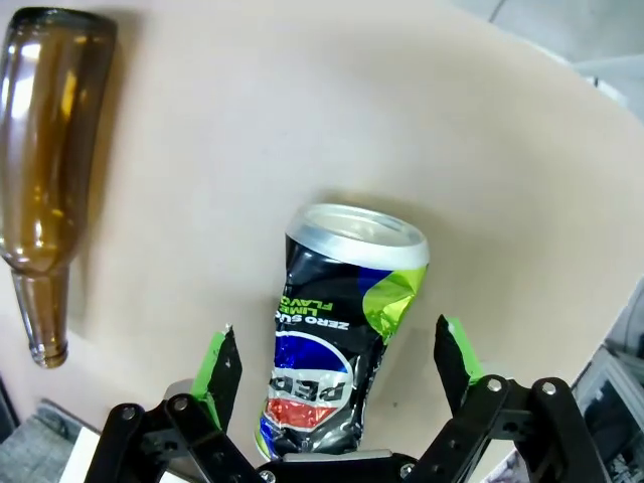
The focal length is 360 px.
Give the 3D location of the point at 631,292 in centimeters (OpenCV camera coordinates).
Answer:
(16.3, 2.3, 14.4)

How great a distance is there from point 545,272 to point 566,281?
0.53 inches

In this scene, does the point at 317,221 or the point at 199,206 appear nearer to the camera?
the point at 317,221

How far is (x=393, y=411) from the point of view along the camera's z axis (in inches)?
7.32

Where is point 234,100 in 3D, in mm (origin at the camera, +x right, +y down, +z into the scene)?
(-36, -61, 140)

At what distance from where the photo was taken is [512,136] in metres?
0.130

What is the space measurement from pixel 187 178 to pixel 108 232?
0.060 metres

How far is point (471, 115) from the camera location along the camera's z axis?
13.0cm

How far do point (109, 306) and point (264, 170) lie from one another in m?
0.128

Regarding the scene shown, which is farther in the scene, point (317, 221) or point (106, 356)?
point (106, 356)

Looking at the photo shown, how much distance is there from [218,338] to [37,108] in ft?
0.390

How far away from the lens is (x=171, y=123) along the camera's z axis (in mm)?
147

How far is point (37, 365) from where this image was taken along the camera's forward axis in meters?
0.230

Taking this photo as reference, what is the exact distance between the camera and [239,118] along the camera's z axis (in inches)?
5.62

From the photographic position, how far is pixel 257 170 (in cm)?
15.0

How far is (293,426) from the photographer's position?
0.442 feet

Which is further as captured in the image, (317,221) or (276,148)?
(276,148)

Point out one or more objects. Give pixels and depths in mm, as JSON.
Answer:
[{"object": "dark black-blue can", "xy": [336, 341], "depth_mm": 121}]
